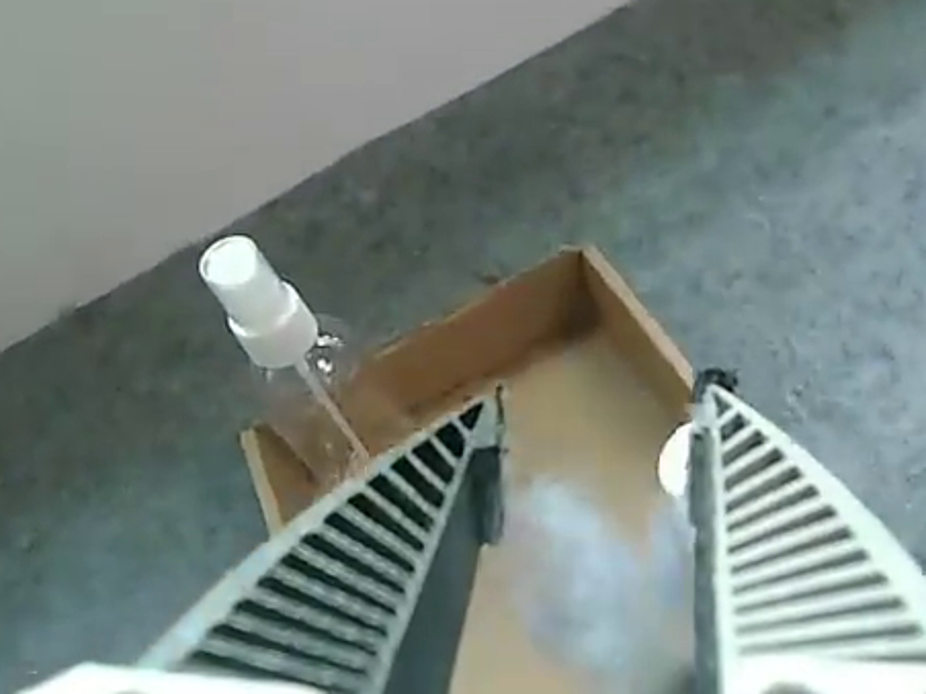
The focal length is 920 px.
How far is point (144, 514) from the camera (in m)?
0.385
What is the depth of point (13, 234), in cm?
43.0
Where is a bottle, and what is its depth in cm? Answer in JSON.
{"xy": [330, 418], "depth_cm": 30.9}
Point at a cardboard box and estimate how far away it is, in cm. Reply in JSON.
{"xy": [599, 381], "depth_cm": 37.4}
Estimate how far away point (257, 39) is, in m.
0.429
